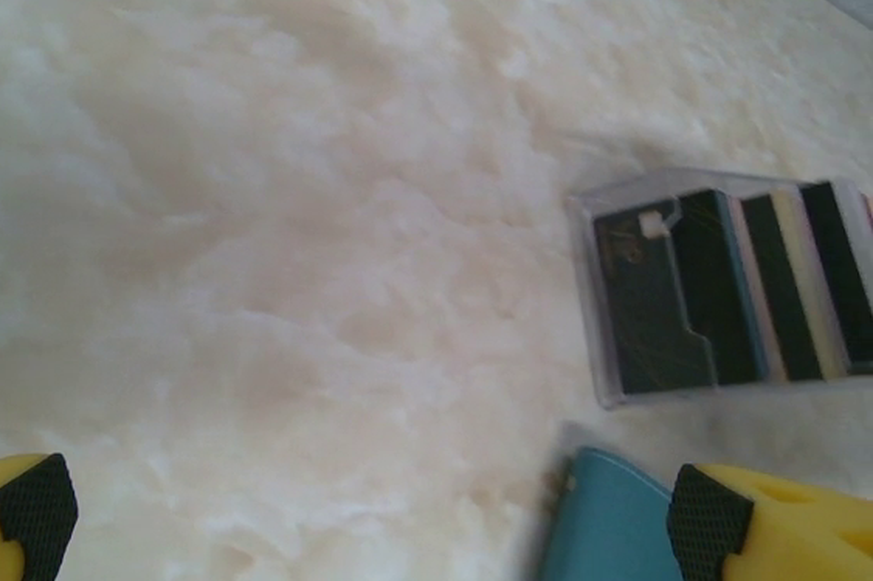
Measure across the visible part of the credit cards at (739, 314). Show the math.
Actual size ~ 8.4 cm
Endpoints: (731, 195), (745, 384)
Apparent size = sqrt((745 - 731)**2 + (384 - 195)**2) = 190 px
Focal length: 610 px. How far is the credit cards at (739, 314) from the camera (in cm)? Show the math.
Depth = focal length * actual size / apparent size = 610 * 8.4 / 190 = 27.0 cm
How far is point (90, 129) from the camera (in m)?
0.196
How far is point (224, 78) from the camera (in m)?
0.226
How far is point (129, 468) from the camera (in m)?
0.174
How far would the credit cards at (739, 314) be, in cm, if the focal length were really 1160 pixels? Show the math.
Depth = focal length * actual size / apparent size = 1160 * 8.4 / 190 = 51.3 cm
